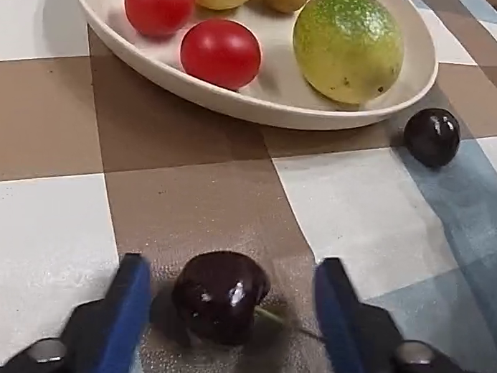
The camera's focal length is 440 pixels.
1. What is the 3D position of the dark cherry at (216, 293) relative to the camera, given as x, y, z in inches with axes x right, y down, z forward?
(-0.1, 1.5, 4.4)
